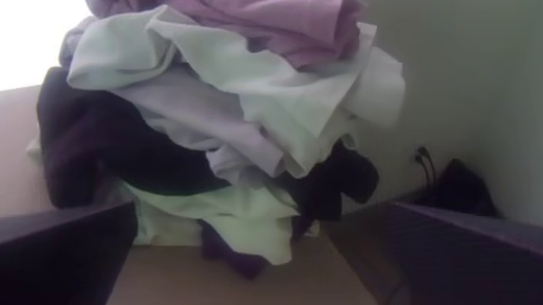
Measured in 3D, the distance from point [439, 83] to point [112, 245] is 127.5 centimetres.
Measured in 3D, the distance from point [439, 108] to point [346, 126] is 112.8 centimetres.
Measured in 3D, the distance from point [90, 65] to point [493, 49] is 132.7 centimetres.
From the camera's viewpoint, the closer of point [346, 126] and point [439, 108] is point [346, 126].
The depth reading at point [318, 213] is 31.7 centimetres.
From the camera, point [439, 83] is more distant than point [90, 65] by 90.9 centimetres.
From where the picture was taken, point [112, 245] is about 9.2 centimetres away.
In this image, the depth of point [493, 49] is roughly 122.1 centimetres.
